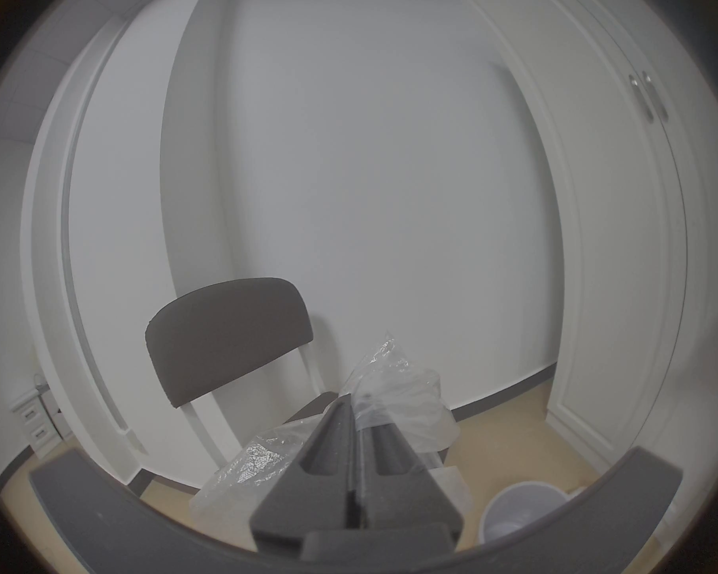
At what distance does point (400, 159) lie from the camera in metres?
0.62

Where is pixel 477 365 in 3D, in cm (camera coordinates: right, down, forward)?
(48.9, 32.1, 73.7)

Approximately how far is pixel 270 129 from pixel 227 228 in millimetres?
377

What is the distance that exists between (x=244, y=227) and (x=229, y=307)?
0.34m

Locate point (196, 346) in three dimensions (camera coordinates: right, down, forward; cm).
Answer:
(-31.4, 11.4, 31.8)

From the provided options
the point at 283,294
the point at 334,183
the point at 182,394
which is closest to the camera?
the point at 182,394

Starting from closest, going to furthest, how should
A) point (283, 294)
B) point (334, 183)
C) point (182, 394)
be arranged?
point (182, 394) < point (283, 294) < point (334, 183)

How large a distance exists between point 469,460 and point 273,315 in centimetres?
86.6

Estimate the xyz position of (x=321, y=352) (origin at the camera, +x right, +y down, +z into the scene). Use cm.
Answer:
(-13.1, 22.8, 68.4)

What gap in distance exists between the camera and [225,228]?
60.2 centimetres

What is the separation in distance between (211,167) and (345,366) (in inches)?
32.92

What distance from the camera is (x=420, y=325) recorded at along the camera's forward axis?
27.40 inches

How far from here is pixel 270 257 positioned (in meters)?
0.63

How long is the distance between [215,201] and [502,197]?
1.03m

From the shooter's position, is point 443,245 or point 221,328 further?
point 443,245

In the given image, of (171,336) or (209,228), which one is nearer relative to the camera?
(171,336)

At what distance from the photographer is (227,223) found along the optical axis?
60.2 cm

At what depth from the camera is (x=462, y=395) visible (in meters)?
0.75

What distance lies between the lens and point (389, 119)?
0.59m

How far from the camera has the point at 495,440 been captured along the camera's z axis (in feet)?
1.98

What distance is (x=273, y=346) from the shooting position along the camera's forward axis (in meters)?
0.46

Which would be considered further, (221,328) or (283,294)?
(283,294)

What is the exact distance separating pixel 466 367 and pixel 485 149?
865 millimetres
